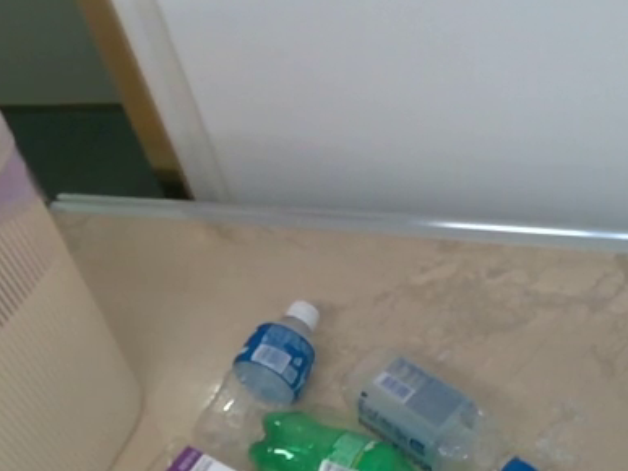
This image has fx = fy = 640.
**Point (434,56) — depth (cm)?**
The depth is 67.1 centimetres.

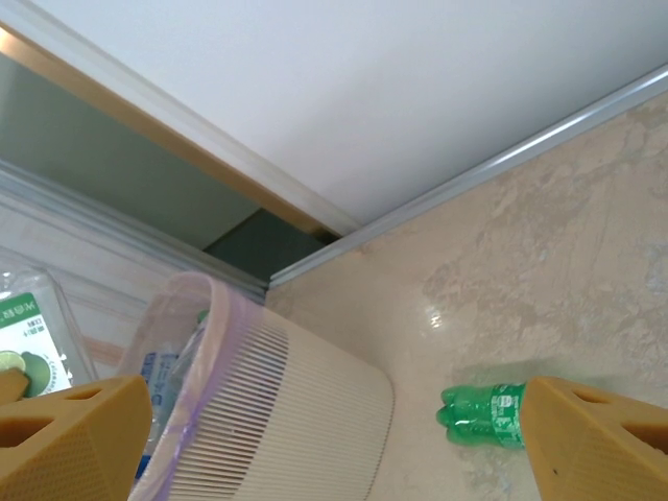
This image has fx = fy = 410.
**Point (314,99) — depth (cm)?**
The depth is 64.7 centimetres.

